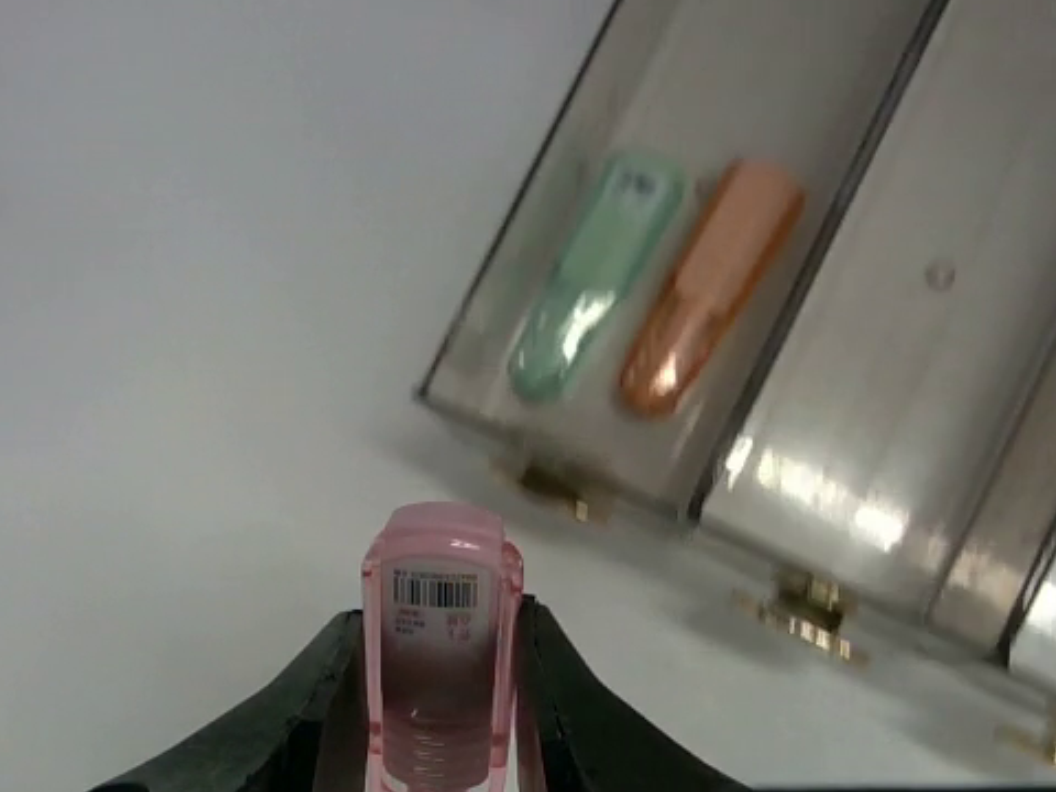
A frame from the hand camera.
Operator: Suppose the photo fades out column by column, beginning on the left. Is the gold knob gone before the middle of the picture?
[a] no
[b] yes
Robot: a
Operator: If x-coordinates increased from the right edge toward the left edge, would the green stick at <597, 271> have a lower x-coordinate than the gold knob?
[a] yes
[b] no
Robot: b
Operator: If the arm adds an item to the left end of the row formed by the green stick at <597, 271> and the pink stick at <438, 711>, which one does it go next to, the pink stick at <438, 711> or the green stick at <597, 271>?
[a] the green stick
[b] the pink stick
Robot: b
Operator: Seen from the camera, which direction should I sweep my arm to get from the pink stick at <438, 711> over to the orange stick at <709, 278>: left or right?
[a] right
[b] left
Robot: a
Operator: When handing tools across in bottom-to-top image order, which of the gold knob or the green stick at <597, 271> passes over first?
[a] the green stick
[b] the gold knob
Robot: b
